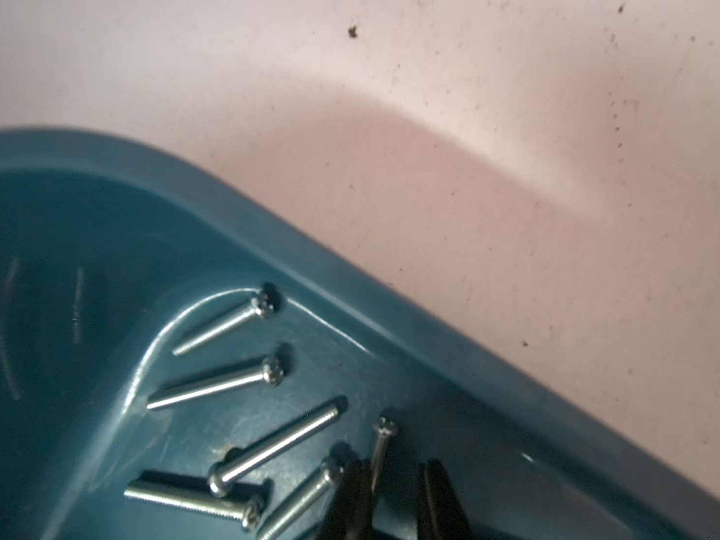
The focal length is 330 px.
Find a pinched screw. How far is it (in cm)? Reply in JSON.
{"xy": [268, 371], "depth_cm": 10.1}
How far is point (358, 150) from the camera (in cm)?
10.8
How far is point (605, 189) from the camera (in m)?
0.109
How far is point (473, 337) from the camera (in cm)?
10.7
